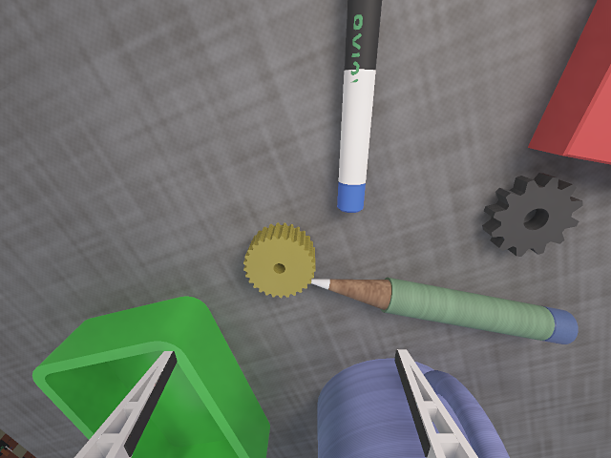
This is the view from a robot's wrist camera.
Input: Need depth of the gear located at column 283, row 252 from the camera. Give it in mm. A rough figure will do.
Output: 128mm
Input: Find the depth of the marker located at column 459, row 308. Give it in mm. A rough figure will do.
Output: 137mm
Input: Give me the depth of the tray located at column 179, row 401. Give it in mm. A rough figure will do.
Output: 189mm
